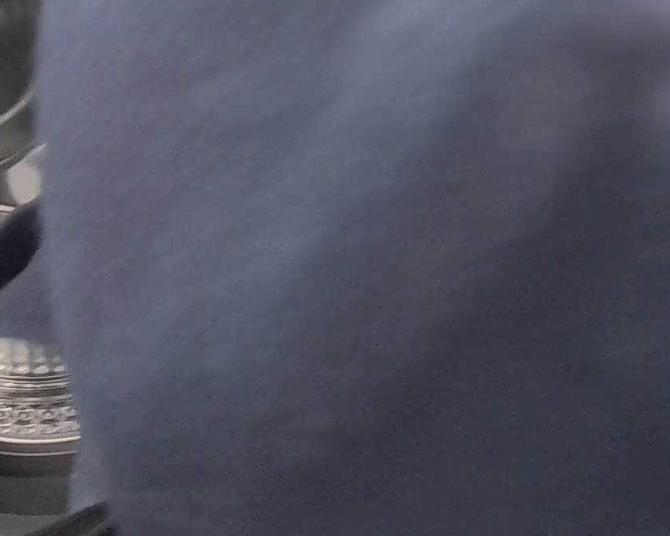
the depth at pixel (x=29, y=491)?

Roughly 0.190 m.

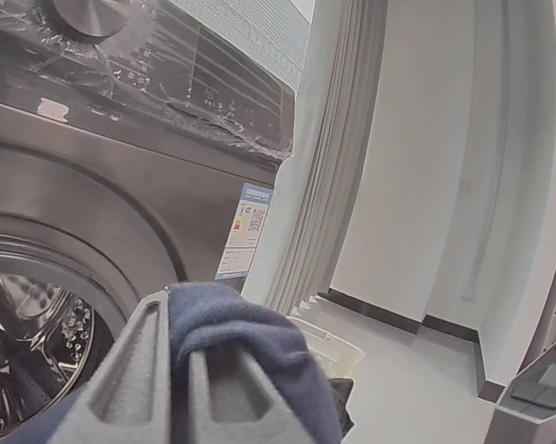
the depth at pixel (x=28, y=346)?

Roughly 0.503 m.

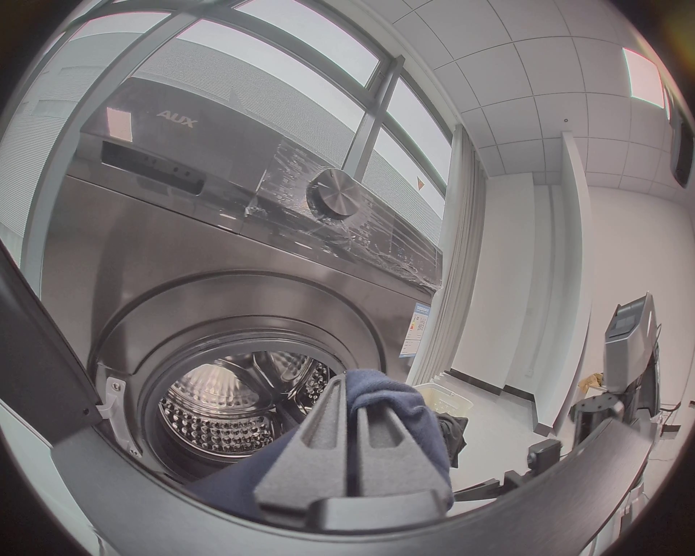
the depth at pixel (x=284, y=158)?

Roughly 0.170 m.

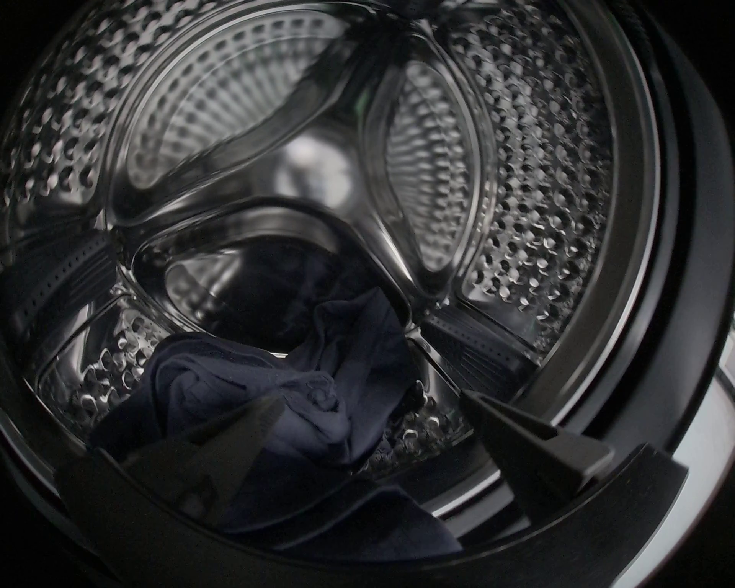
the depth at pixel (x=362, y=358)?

Roughly 0.210 m.

